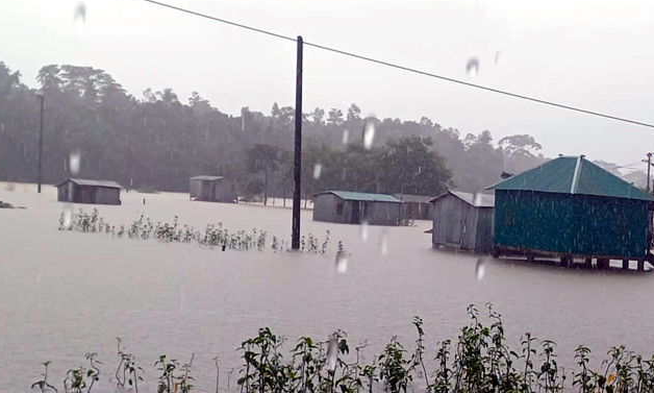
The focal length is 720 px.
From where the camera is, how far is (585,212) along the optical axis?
23804mm

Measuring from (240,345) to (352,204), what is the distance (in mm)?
36865

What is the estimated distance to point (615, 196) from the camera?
23.8 m

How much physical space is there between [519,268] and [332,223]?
77.4 ft

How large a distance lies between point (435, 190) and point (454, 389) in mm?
62440

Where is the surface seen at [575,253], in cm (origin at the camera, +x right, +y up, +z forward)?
(815, -188, 2363)

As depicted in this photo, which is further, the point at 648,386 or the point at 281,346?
the point at 281,346

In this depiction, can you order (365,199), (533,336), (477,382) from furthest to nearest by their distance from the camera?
1. (365,199)
2. (533,336)
3. (477,382)

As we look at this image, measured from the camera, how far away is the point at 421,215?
62696mm

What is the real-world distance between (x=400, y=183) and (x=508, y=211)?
4432 centimetres

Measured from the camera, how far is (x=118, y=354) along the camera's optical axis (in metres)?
8.54

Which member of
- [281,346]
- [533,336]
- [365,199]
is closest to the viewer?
[281,346]

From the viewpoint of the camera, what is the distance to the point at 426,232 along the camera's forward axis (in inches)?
1564

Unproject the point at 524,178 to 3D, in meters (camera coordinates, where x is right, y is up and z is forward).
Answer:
(6.99, 0.63, 25.53)

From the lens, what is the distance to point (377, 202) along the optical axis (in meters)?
47.0

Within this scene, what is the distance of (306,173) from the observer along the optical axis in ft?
260

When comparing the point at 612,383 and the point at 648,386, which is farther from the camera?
the point at 612,383

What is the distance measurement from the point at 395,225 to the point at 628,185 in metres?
23.9

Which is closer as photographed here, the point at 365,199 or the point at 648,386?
the point at 648,386

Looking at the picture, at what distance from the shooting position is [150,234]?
2657 centimetres

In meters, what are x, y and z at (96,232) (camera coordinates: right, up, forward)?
(-8.43, -1.33, 26.39)

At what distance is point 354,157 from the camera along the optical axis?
75.1 meters

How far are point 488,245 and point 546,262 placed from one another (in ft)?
8.32
